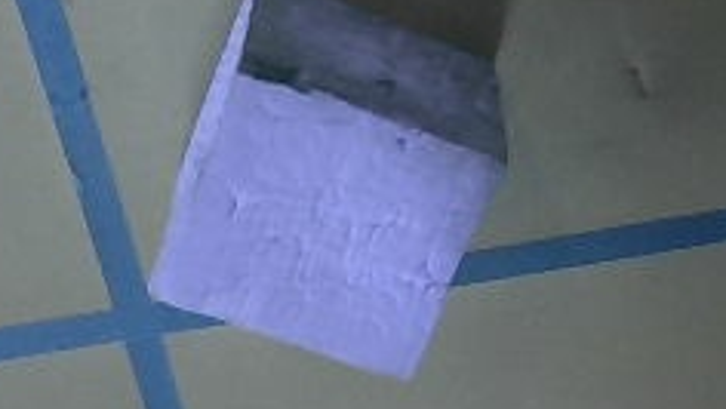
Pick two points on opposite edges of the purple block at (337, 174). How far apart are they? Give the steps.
Actual size ≈ 7.7 cm
Edges: (273, 336), (398, 24)
Size in pixels = √((398 − 273)² + (336 − 24)²) = 336 px
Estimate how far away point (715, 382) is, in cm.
38.9
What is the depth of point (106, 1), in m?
0.34
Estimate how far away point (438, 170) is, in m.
0.29
